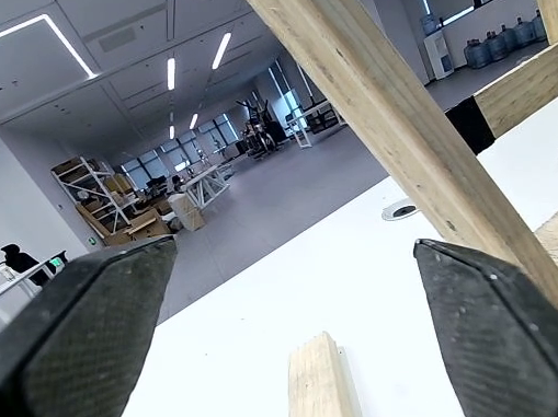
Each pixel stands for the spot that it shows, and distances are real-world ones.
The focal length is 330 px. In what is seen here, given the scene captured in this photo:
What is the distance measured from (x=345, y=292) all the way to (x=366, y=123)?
0.208m

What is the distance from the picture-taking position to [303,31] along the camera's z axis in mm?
135

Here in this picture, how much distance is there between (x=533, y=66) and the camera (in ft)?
0.538

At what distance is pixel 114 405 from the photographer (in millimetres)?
66

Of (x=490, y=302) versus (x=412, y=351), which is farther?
(x=412, y=351)

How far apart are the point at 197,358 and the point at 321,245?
8.03 inches

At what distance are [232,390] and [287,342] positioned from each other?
0.193ft

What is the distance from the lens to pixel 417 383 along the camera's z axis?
189 millimetres

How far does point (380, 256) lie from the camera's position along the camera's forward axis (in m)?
0.346

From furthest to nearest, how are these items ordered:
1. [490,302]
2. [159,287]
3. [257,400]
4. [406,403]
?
1. [257,400]
2. [406,403]
3. [159,287]
4. [490,302]

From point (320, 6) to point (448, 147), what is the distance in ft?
0.242

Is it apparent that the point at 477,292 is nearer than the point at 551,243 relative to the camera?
Yes

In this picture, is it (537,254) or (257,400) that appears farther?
(257,400)

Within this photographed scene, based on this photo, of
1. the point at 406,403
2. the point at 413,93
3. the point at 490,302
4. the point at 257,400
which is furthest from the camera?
the point at 257,400

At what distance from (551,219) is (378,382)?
170mm

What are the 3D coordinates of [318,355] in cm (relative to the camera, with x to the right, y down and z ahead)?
(2.8, 10.3, 22.4)

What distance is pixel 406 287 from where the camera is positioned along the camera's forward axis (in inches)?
10.92

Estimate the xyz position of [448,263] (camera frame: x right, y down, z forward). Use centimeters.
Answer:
(4.0, 1.3, 7.4)

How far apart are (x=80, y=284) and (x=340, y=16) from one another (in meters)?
0.121

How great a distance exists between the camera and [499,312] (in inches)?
2.17

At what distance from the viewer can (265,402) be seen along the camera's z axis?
0.783ft

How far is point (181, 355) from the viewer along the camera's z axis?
0.364 metres

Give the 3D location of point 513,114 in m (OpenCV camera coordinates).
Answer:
(0.116, -0.046, 0.159)
